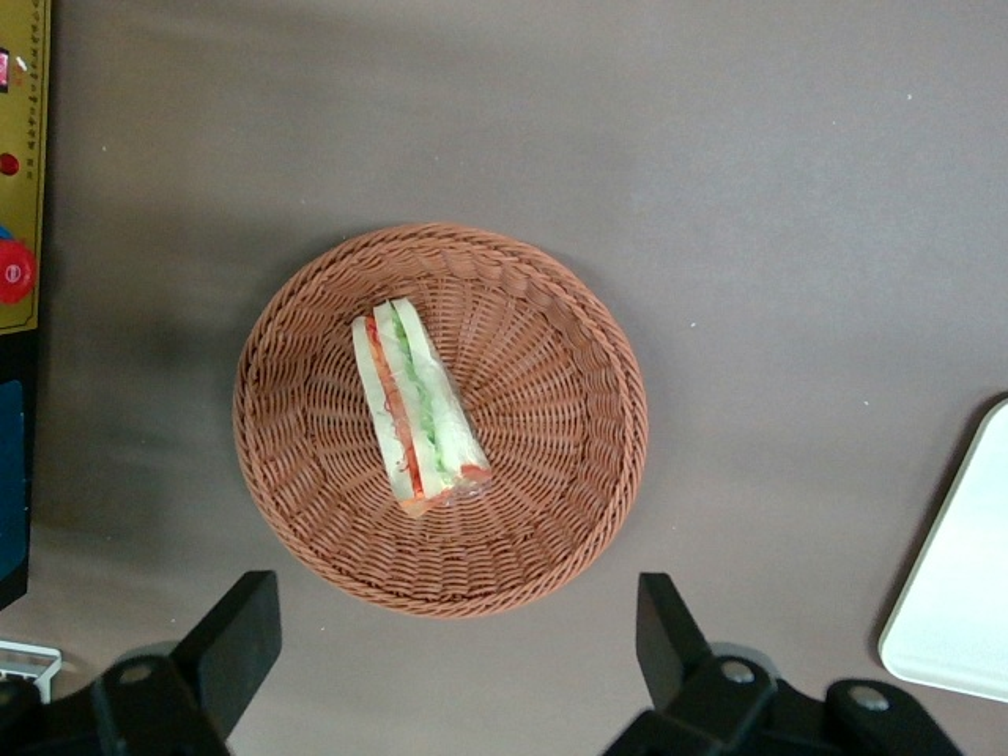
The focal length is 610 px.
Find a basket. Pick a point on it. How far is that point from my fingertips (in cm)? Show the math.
Where the fingertips would meet: at (463, 582), depth ≈ 16.3 cm
Basket: at (550, 520), depth ≈ 47.5 cm
Ahead = object depth - fingertip depth = 47.5 - 16.3 = 31.2 cm
Right of the fingertips ≈ 4.5 cm
Down from the fingertips ≈ 5.2 cm
Straight-line distance = √(ahead² + right² + down²) = √(31.2² + 4.5² + 5.2²) = 31.9 cm
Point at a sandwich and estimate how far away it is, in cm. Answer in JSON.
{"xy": [416, 407], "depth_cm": 39.5}
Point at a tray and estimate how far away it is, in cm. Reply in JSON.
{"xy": [952, 608], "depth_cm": 51.1}
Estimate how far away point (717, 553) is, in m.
0.511
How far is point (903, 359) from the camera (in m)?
0.462
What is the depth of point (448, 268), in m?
0.432
